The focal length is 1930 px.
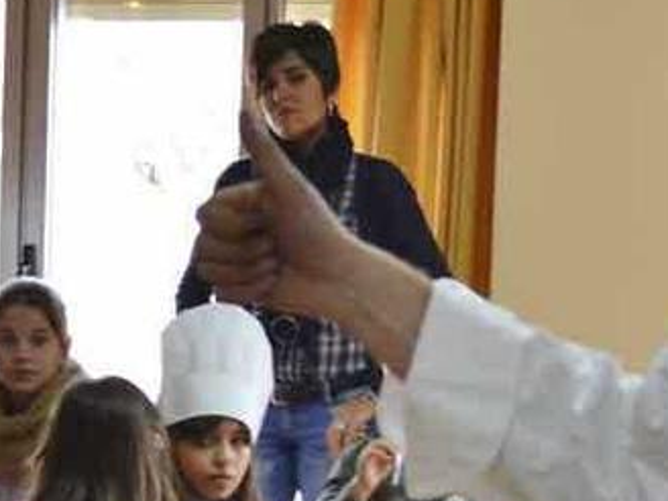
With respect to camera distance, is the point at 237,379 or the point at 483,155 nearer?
the point at 237,379

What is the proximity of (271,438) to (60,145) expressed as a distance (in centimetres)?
182

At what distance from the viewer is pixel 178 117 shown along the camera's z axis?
5787 mm

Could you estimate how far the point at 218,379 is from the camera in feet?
11.8

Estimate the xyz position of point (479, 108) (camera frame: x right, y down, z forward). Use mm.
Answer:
(385, -374, 5104)

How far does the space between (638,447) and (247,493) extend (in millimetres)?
2354

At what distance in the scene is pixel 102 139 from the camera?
19.3 feet

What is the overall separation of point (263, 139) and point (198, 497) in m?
2.27

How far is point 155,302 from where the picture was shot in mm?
5857

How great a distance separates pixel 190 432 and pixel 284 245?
2.25 m

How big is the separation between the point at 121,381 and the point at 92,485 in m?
0.24

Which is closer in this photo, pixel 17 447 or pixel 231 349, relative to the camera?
pixel 231 349

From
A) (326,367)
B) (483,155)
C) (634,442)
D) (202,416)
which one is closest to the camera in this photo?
(634,442)

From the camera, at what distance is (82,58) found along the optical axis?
5850mm

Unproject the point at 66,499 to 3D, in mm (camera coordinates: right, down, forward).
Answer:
(-388, 361, 2813)

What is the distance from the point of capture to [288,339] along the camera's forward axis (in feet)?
14.2

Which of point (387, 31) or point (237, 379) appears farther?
point (387, 31)

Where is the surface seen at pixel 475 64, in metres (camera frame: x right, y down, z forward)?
(0.37, -0.49, 5.09)

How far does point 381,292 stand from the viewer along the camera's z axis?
1345 millimetres

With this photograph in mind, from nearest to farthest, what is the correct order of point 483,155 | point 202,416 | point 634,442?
point 634,442, point 202,416, point 483,155

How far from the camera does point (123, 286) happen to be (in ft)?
19.3

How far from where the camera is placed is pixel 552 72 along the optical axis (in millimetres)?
4677

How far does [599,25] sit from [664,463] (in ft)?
11.2
